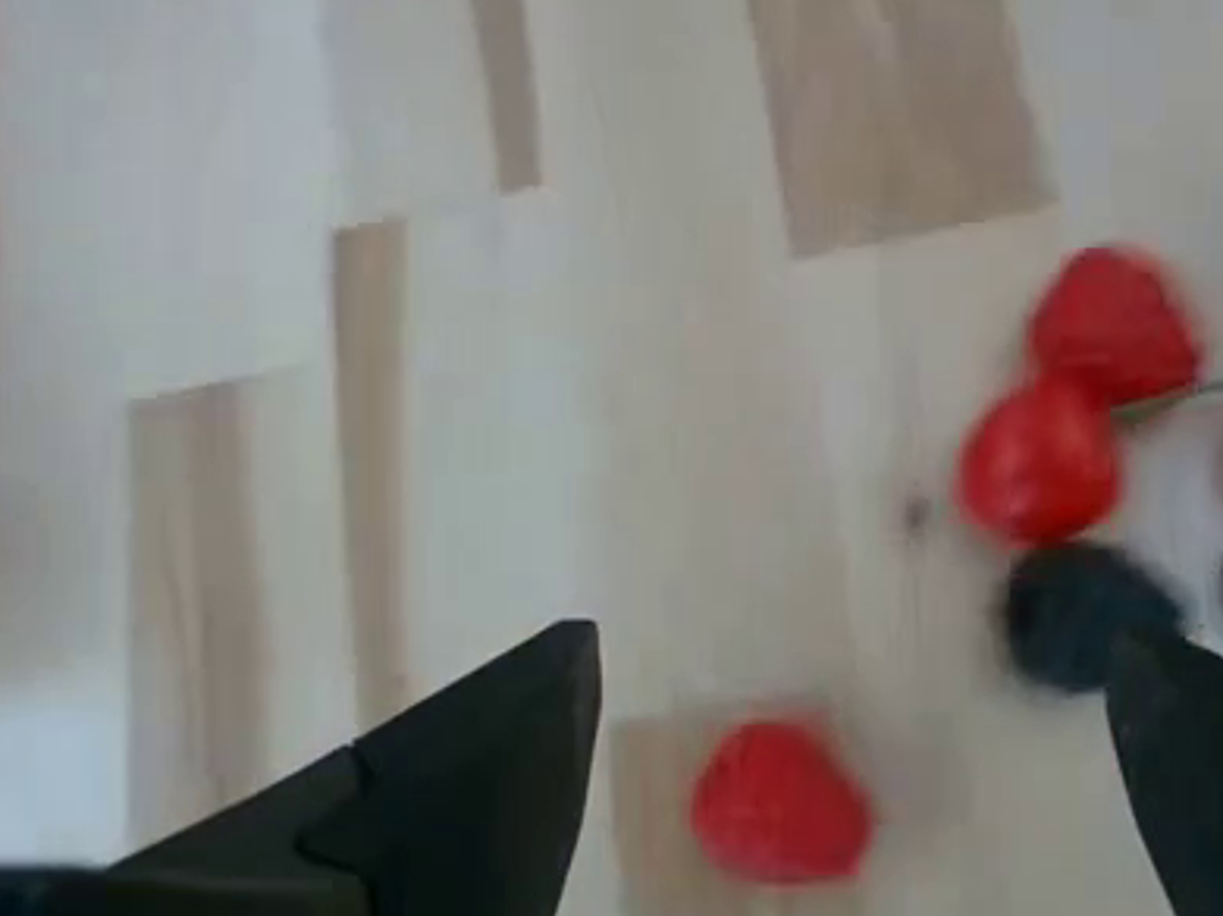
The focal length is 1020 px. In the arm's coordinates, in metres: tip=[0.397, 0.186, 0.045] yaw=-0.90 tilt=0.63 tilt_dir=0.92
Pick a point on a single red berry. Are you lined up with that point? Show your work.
Single red berry: at (772, 795)
Where the gripper would land, going straight down: (889, 688)
Offset right in the picture ≈ -0.015 m
Offset up in the picture ≈ -0.016 m
Picture right, in the arm's axes = (cos(yaw), sin(yaw)) = (cos(-0.90), sin(-0.90)) = (0.622, -0.783)
Picture up, in the arm's axes = (-sin(yaw), cos(yaw)) = (0.783, 0.622)
Move = offset right × picture right + offset up × picture up = -0.015 × (0.622, -0.783) + (-0.016) × (0.783, 0.622) = (-0.022, 0.002) m
New position = tip + move = (0.397, 0.186) + (-0.022, 0.002) = (0.375, 0.188) m
Distance to move = √((-0.022)² + 0.002²) = 0.022 m
Lined up (within 0.02 m)? 0.022 ≥ 0.02, so no
